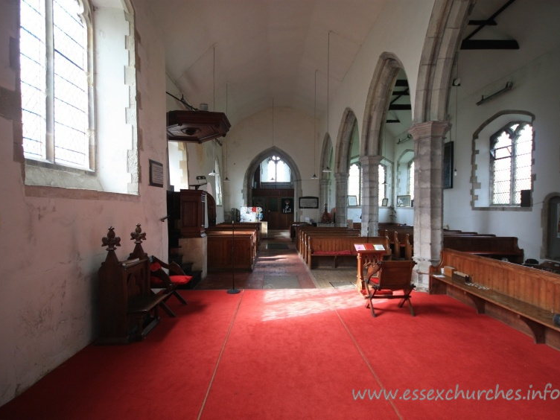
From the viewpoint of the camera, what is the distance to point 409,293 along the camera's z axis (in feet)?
12.8

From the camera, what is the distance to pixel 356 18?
760cm

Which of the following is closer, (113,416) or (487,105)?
(113,416)

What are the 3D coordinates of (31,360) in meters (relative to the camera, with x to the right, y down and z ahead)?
(-1.84, 1.12, 2.27)

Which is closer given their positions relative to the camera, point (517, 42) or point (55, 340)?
point (55, 340)

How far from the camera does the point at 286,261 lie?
7997mm

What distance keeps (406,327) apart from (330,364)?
1.28 m

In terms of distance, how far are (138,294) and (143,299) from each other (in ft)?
0.38

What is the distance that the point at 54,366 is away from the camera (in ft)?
8.27

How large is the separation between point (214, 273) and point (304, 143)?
11.1 m

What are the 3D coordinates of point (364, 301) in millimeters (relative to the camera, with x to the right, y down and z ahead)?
(1169, 1274, 4280)

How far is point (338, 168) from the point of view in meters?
11.9

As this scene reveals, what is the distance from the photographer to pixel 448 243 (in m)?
6.72

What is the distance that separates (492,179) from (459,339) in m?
8.20

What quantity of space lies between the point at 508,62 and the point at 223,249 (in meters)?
8.80

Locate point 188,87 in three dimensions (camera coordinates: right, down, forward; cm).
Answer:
(-262, -348, 875)

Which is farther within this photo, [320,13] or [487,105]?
[487,105]

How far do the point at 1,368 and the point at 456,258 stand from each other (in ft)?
17.2

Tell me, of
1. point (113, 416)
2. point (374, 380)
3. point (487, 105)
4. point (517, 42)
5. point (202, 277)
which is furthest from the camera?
point (487, 105)

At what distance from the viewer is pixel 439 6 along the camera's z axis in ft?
15.3

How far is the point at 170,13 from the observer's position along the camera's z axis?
5.97 meters

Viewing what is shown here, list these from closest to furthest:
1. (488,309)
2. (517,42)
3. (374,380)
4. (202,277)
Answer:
(374,380) < (488,309) < (202,277) < (517,42)

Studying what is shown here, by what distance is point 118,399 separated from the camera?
2109 millimetres
